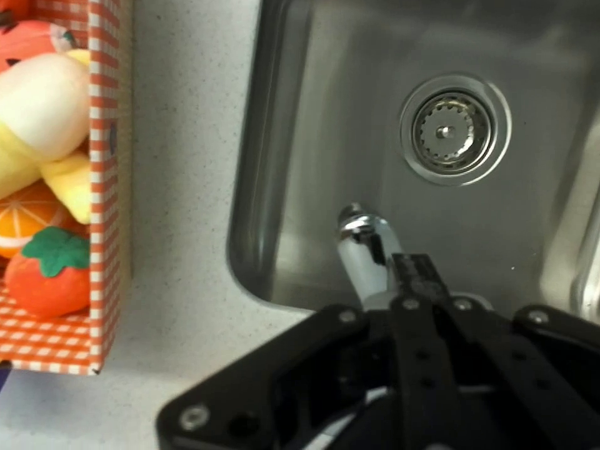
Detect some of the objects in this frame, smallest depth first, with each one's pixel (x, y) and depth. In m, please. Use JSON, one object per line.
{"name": "plush strawberry", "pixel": [49, 277], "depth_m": 0.263}
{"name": "metal sink strainer", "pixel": [455, 129], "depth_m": 0.486}

